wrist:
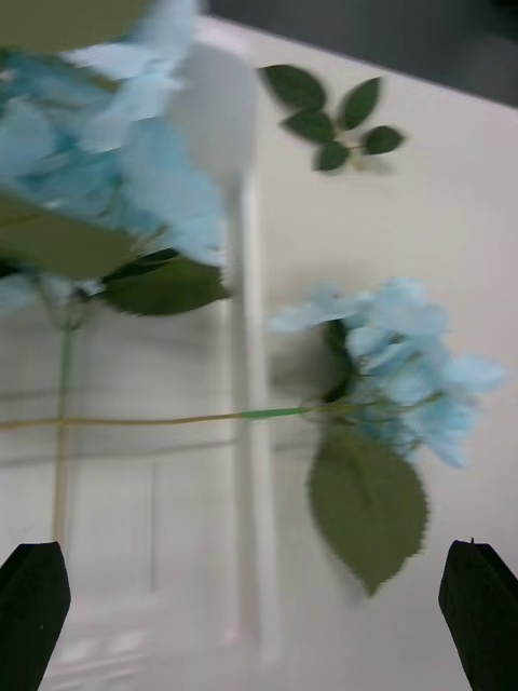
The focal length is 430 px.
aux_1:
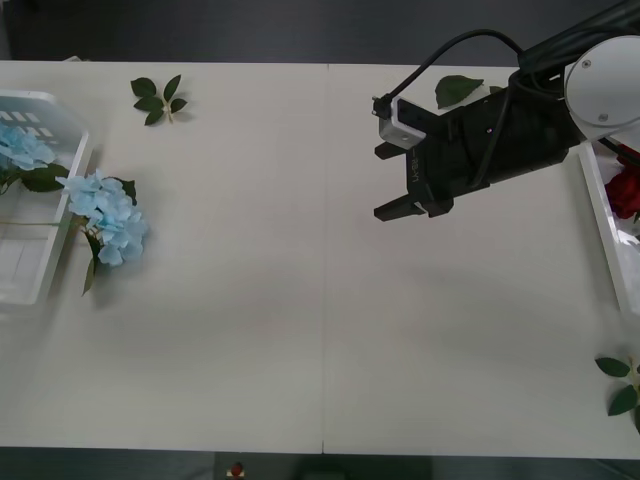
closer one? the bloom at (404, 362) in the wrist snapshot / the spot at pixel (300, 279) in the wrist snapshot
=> The bloom at (404, 362) in the wrist snapshot.
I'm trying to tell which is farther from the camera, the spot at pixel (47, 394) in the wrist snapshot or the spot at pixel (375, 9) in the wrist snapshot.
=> The spot at pixel (375, 9) in the wrist snapshot.
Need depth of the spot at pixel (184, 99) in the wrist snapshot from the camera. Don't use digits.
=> Two hundred sixty-one millimetres.
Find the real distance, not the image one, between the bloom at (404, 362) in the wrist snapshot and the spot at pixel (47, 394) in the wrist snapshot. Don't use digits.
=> Two hundred nineteen millimetres.
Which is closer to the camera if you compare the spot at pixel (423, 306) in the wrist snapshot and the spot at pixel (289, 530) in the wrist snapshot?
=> The spot at pixel (423, 306) in the wrist snapshot.
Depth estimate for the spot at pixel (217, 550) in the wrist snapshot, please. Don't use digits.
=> Two hundred seventy-four millimetres.
